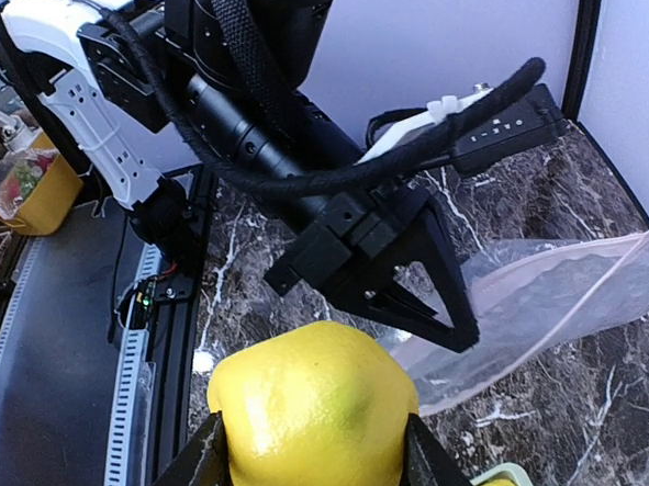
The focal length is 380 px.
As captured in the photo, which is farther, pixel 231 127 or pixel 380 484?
pixel 231 127

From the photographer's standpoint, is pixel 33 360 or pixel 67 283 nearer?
pixel 33 360

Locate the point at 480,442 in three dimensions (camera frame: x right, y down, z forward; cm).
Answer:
(16.9, 21.4, 34.2)

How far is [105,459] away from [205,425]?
18.65 inches

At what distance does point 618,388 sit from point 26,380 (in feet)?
2.89

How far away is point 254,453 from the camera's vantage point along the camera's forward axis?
72mm

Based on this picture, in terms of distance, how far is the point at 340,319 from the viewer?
0.46 metres

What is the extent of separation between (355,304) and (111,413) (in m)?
0.45

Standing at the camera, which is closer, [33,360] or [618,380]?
[618,380]

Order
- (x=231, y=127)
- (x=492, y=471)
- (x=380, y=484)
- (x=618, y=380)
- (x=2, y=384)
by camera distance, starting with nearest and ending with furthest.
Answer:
(x=380, y=484)
(x=231, y=127)
(x=492, y=471)
(x=618, y=380)
(x=2, y=384)

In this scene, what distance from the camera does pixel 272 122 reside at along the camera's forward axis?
165 mm

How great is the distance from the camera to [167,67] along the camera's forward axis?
173 millimetres

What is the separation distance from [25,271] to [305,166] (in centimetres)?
81.1

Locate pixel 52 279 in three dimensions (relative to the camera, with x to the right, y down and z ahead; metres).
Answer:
(-0.541, 0.073, 0.611)

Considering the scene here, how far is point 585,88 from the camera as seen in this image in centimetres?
56.9

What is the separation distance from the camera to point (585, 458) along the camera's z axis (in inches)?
11.71

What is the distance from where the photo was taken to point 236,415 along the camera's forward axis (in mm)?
78

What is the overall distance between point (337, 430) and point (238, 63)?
0.420 feet

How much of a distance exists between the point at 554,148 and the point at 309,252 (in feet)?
2.00

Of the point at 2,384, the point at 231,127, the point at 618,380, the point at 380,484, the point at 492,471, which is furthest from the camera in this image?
the point at 2,384

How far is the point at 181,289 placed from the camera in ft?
1.75

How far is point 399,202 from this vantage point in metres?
0.16

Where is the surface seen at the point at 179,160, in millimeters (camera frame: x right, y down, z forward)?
(-296, -169, 720)
